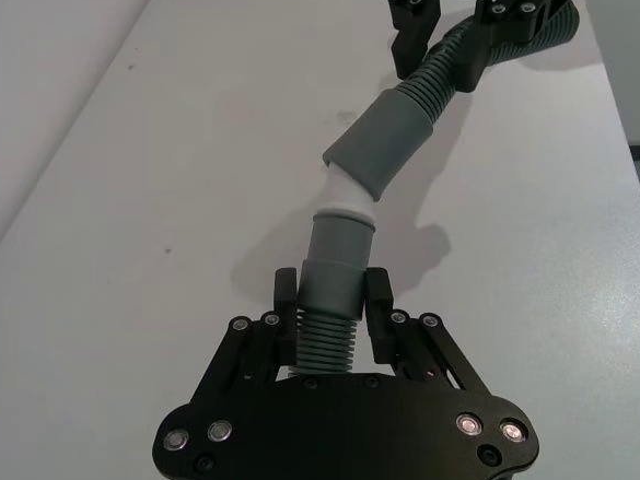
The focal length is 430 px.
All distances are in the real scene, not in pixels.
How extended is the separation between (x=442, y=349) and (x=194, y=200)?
0.26 metres

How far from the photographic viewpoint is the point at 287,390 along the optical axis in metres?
0.10

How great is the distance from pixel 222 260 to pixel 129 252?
0.07 m

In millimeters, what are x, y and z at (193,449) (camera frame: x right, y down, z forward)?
(-27, 44, 90)

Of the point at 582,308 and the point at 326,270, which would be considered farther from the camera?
the point at 582,308

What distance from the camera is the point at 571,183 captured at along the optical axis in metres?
0.30

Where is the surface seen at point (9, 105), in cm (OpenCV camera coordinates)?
(-27.3, -11.8, 37.0)

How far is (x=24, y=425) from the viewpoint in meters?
0.23

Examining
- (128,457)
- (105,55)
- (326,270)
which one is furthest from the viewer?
(105,55)

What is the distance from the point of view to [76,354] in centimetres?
25.5

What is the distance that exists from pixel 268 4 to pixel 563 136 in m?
0.39

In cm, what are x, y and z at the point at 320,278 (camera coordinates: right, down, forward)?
(0.0, 1.4, 15.4)

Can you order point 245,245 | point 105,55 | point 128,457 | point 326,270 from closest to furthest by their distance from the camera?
point 326,270
point 128,457
point 245,245
point 105,55

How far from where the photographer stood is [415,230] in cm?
29.0

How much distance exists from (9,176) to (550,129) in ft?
1.48

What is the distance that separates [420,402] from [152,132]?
370 mm

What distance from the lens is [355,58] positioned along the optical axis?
438 millimetres

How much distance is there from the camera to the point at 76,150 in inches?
15.11

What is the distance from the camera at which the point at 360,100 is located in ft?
1.30

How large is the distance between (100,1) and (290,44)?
22.3 centimetres

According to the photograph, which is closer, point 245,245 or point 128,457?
point 128,457

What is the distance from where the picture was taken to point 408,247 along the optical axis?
0.28 meters

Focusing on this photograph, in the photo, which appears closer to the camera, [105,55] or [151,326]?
[151,326]
